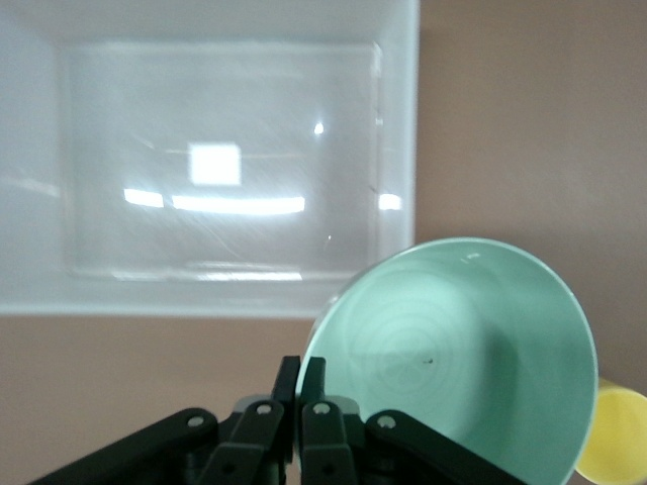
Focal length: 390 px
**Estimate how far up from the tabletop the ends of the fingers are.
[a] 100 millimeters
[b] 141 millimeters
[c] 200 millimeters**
[c]

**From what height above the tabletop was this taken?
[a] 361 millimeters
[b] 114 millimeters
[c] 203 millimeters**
[a]

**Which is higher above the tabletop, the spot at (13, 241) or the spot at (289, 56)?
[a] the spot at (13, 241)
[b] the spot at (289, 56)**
[a]

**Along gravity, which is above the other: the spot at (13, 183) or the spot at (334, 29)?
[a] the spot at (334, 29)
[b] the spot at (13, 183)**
[b]

